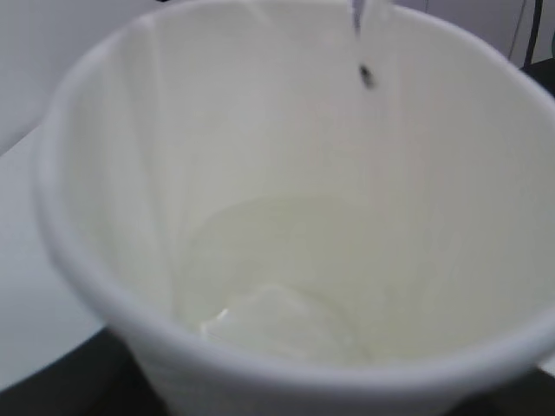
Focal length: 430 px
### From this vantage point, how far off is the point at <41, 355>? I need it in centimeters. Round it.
32 cm, roughly.

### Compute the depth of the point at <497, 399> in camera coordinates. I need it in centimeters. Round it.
That's 6 cm.

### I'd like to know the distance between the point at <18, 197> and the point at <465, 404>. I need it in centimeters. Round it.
Best guess: 53 cm.

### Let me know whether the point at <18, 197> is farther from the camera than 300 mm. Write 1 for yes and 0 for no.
1

